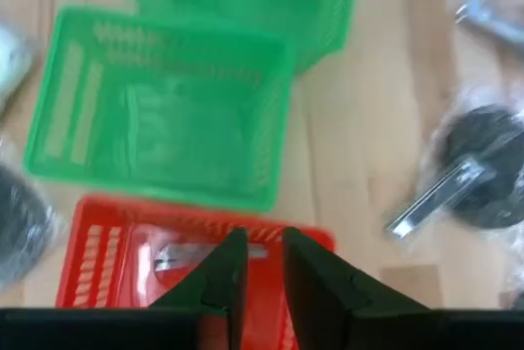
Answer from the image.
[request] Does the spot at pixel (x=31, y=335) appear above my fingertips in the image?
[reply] No.
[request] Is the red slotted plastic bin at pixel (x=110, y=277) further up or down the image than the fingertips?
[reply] In the image, the red slotted plastic bin at pixel (x=110, y=277) appears further down.
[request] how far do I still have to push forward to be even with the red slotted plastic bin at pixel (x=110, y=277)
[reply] 9.7 cm more.
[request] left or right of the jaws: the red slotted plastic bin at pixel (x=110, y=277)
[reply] Hmm, left.
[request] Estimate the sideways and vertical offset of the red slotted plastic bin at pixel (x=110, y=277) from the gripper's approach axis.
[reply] You'd move 10.2 cm to the left and 8.5 cm down.
